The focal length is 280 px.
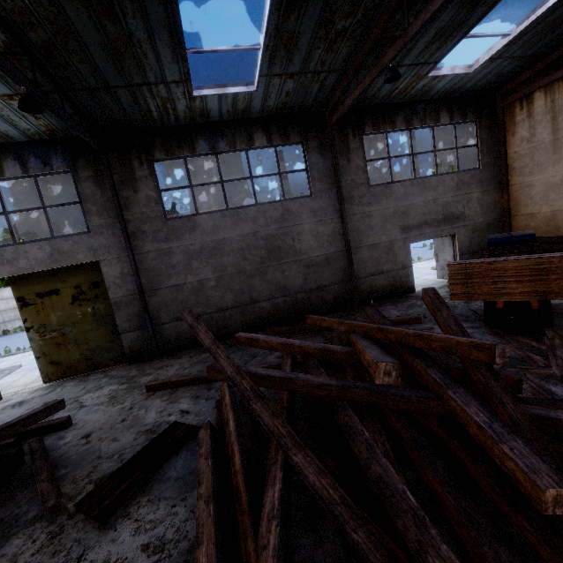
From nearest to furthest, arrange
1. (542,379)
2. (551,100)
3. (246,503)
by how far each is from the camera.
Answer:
(246,503), (542,379), (551,100)

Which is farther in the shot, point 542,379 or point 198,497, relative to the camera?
point 542,379

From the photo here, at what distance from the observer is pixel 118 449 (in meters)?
5.59

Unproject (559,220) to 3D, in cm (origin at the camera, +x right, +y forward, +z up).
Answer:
(1104, 1118, 244)

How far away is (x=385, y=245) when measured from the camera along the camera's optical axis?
1197 cm

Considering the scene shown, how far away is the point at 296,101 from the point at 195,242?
240 inches

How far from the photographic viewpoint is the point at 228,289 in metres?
10.7

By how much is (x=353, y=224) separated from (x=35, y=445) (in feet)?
37.4

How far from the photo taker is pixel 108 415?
22.9 feet

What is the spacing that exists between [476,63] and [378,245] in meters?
7.07

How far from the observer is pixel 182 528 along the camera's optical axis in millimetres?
3731

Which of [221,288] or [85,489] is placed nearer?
[85,489]

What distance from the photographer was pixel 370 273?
39.2 ft

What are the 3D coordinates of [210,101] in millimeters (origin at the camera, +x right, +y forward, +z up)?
(-2216, 8827, 5646)

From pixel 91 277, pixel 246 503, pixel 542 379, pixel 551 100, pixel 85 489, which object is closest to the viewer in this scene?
pixel 246 503

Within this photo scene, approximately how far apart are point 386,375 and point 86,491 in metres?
5.26

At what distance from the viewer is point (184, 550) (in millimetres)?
3444

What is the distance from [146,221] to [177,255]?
1.54m

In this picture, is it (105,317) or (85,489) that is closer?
(85,489)

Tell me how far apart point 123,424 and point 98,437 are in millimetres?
512

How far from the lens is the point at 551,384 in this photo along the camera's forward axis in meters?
5.11

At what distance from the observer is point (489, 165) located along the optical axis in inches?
498

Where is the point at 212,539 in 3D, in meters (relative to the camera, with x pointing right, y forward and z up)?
(-0.68, 2.77, -2.53)
